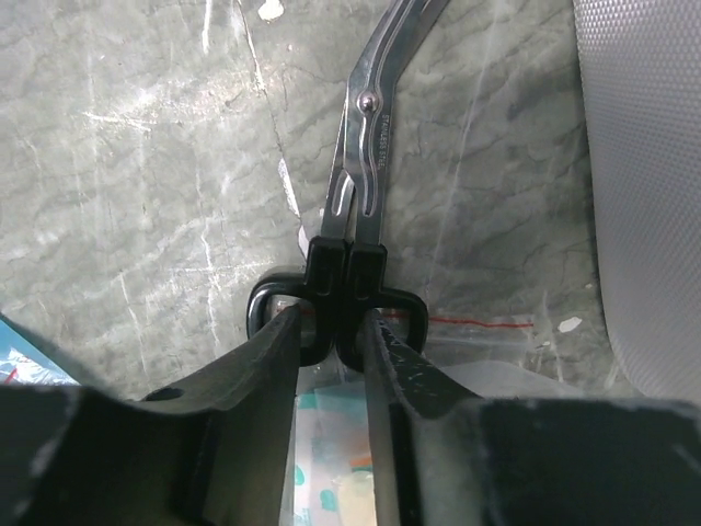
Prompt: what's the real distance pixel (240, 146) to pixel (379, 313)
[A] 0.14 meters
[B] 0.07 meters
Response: B

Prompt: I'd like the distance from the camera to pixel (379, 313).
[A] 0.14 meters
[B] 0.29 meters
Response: A

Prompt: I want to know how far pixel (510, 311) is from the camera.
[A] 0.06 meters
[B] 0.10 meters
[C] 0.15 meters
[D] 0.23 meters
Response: C

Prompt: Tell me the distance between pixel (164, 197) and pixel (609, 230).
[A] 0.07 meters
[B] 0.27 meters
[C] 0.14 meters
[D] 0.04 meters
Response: C

